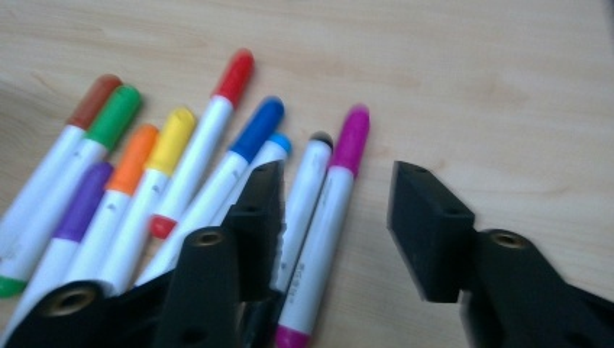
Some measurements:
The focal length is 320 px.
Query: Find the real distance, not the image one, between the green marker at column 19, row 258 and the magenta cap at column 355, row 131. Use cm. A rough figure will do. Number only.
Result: 19
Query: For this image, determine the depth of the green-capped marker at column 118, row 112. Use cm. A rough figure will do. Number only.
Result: 20
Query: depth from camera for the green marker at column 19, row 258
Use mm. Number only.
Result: 157
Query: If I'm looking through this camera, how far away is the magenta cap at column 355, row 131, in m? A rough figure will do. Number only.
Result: 0.18
